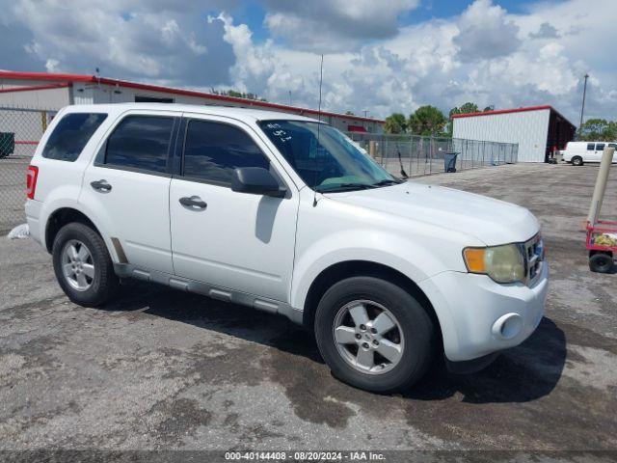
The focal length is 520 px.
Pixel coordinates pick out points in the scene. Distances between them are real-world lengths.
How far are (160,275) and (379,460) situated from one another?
2453 mm

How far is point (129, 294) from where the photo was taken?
5.41 m

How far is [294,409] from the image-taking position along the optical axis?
10.7ft

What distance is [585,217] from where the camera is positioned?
12.0 meters

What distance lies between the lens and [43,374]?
361 centimetres

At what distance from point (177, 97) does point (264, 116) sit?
28.8 metres

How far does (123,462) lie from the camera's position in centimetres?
269

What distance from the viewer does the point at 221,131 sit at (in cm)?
412

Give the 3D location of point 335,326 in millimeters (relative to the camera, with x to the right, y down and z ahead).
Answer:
(180, 643, 3518)

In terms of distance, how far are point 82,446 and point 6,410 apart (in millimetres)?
693

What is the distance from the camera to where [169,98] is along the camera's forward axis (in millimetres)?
30016

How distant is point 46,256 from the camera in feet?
22.6

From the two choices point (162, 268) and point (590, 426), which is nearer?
point (590, 426)

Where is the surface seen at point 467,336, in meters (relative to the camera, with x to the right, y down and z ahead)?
(0.95, 0.62, 3.10)

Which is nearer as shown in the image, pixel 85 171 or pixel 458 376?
pixel 458 376

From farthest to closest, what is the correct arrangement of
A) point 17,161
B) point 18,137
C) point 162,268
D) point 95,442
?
point 18,137 → point 17,161 → point 162,268 → point 95,442

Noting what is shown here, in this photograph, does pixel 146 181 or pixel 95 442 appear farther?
pixel 146 181

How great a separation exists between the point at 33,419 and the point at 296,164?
2.35 metres

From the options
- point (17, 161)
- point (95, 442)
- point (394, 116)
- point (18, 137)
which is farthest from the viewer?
point (394, 116)

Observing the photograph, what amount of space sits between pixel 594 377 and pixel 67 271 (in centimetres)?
462

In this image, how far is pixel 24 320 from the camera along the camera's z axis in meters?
4.61

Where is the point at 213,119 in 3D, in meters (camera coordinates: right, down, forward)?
(-0.76, -0.90, 4.16)

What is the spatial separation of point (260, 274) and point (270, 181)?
703mm
